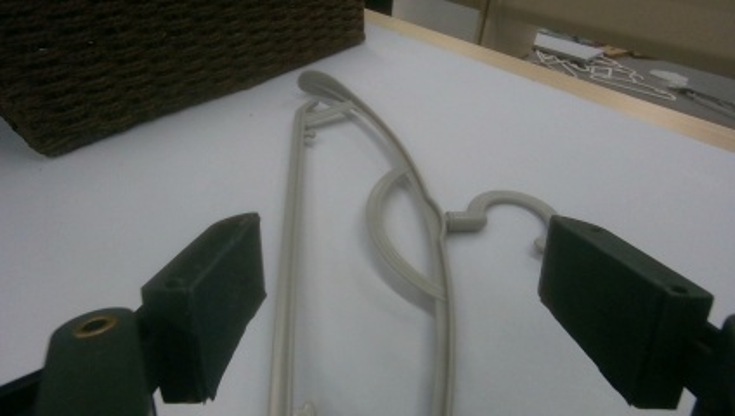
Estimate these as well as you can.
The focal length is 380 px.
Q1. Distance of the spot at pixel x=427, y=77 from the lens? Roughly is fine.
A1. About 43cm from the camera.

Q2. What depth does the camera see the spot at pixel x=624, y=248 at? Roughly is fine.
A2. About 8cm.

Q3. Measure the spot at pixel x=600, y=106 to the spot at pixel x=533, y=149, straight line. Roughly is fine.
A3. I get 12cm.

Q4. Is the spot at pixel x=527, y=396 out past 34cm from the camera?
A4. nope

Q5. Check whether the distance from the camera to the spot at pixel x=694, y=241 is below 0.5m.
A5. yep

